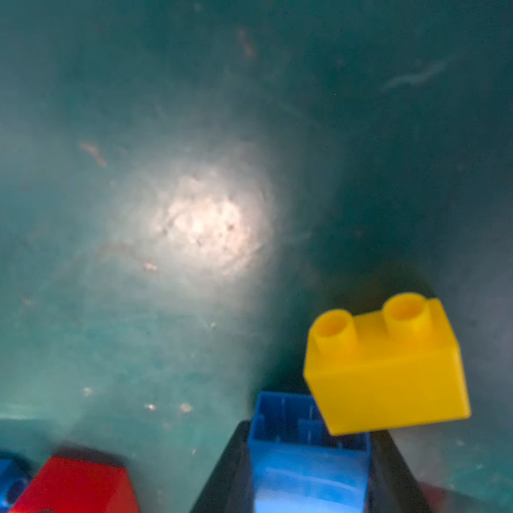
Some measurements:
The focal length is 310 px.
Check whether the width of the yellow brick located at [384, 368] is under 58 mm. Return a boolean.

true

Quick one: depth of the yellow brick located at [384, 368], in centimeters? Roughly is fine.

about 6 cm

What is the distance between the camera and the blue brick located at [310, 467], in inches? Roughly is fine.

about 3 in

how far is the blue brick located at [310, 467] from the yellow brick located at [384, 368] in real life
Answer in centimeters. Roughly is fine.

about 4 cm

